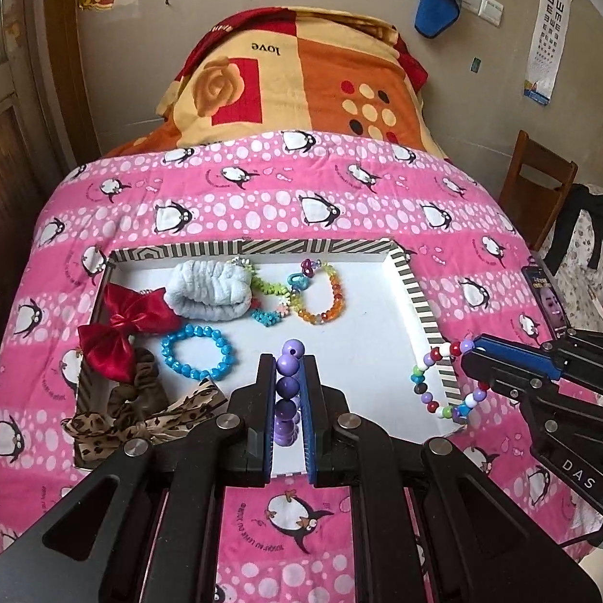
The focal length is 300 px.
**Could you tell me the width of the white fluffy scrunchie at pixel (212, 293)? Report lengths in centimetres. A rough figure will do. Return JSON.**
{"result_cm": 8}

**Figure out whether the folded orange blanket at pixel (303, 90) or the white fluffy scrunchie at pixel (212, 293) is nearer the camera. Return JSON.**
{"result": "white fluffy scrunchie"}

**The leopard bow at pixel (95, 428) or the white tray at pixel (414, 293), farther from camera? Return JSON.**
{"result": "white tray"}

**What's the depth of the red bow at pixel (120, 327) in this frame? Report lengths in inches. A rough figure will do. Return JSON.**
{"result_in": 9}

